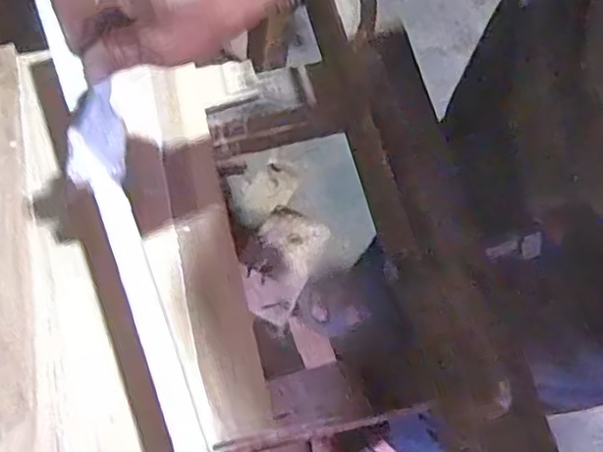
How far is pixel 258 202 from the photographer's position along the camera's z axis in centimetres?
133.2

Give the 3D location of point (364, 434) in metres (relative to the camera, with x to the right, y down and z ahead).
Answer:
(0.113, 0.373, 1.110)

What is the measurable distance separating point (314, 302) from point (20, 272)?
74.6cm

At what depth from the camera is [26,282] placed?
0.528 m

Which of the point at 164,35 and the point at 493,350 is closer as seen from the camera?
the point at 164,35

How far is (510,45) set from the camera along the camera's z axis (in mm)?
552

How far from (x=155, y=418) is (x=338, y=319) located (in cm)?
72.4

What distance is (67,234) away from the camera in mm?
551

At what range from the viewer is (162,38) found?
36.6 cm

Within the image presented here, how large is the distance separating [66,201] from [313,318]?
710mm

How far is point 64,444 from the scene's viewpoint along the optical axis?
0.485m

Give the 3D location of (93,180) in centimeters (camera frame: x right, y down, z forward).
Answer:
(-15.5, -3.4, 46.6)

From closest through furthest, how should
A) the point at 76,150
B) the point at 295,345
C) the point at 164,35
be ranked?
the point at 164,35
the point at 76,150
the point at 295,345

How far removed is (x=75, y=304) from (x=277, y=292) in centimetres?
62.8

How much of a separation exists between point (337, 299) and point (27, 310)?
77.4cm

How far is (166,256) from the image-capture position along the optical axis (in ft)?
1.790

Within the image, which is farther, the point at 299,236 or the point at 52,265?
the point at 299,236

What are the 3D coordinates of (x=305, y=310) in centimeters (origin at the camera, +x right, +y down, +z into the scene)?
(0.8, 16.4, 120.3)

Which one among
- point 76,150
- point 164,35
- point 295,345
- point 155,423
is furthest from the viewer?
point 295,345

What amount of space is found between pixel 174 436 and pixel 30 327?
0.176 meters

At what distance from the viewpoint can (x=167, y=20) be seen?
359 mm

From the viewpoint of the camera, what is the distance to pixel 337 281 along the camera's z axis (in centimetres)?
125.4

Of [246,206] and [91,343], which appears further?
[246,206]
